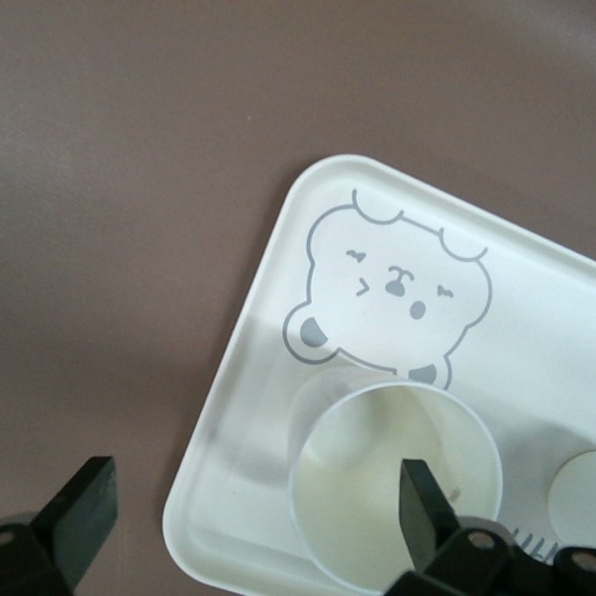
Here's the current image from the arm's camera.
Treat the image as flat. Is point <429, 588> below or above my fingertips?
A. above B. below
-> B.
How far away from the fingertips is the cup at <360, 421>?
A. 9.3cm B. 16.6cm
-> A.
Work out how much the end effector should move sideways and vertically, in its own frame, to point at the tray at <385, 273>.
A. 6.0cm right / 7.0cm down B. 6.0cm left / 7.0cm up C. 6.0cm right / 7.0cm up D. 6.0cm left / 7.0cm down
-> C.
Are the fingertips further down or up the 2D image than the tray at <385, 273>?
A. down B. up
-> A.
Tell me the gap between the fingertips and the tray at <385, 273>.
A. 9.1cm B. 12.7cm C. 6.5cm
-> B.
